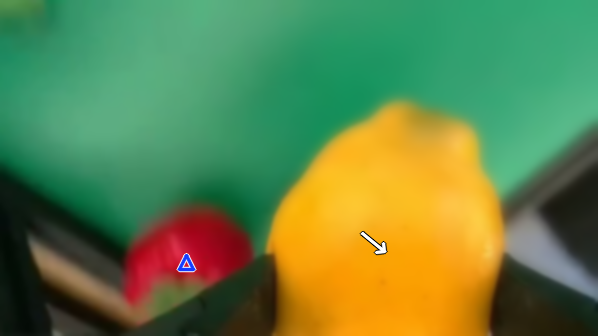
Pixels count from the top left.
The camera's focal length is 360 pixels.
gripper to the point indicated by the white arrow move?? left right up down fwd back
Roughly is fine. 0.00 metres to the right, 0.02 metres up, 0.02 metres back
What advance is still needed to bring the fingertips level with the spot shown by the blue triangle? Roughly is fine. 0.07 metres
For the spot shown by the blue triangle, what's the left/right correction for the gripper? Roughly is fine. 0.09 metres to the left
